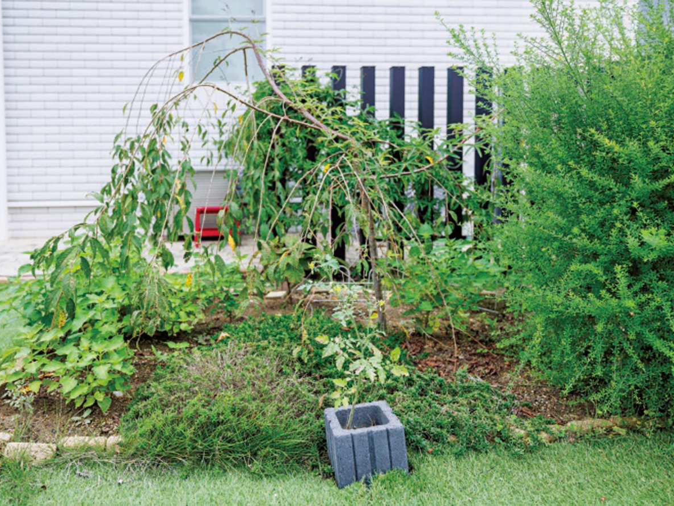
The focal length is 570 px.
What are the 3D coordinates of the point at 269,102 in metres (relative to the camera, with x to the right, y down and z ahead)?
(-0.49, -1.09, 4.13)

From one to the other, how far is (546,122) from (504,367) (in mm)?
1234

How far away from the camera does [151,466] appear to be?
7.05 ft

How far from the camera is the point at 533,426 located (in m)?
2.34

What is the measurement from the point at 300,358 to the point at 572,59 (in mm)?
1766

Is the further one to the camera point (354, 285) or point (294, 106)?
point (294, 106)

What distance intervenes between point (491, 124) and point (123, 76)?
5.92m

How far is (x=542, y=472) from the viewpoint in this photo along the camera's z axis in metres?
2.09

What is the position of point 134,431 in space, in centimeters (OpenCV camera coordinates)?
(-79, 70, 224)

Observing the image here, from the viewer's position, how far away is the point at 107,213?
2645 millimetres

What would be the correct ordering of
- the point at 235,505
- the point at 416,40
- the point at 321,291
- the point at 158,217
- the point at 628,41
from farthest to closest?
the point at 416,40
the point at 321,291
the point at 158,217
the point at 628,41
the point at 235,505

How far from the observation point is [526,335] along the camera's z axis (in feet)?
8.72

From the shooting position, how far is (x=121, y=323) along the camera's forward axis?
275cm

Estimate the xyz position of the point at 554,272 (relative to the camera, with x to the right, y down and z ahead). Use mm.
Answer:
(914, 81, 2407)

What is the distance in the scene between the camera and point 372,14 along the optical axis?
7454 mm

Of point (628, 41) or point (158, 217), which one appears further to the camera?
point (158, 217)

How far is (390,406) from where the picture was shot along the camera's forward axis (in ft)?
8.02

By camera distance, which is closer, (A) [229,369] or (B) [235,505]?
(B) [235,505]

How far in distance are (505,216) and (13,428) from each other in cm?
309

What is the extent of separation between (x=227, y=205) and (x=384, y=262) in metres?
0.86

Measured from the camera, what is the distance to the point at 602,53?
2511 mm

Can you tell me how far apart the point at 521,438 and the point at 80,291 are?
222 cm

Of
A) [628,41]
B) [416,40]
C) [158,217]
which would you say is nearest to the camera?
[628,41]
